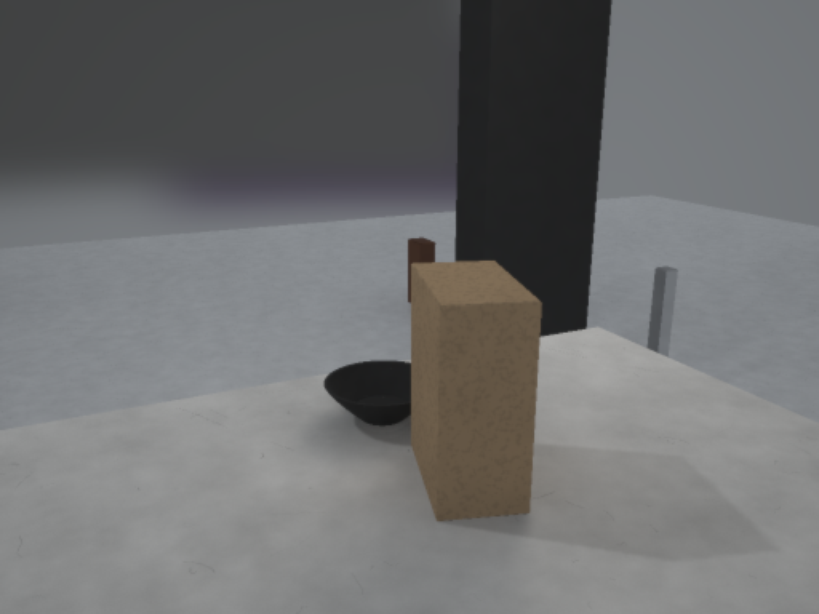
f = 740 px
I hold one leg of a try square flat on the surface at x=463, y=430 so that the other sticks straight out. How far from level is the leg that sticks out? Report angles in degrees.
0°.
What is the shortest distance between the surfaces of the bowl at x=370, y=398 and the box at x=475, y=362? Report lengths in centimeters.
0.8 centimeters.
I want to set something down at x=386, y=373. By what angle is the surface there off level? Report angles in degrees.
49°.
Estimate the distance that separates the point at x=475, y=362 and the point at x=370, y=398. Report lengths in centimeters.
19.6 centimeters.
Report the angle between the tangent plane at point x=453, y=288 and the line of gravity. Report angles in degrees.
90°.
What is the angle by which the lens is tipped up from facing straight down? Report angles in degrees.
73°.
